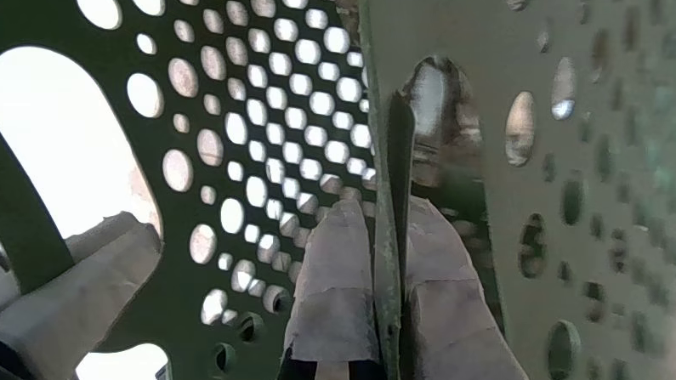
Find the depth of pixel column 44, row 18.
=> Around 17.4 centimeters.
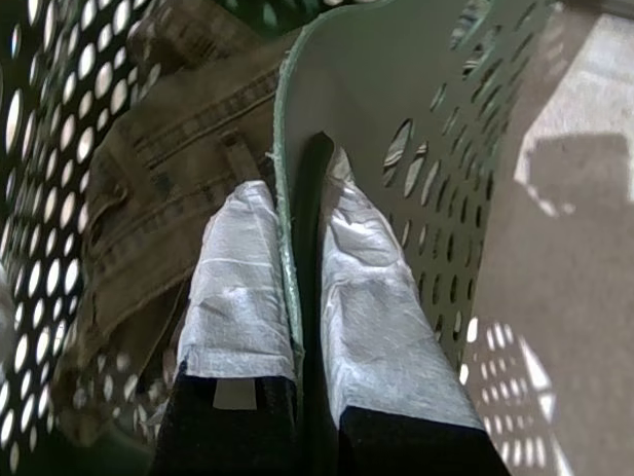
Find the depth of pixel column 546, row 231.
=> Around 53.3 centimeters.
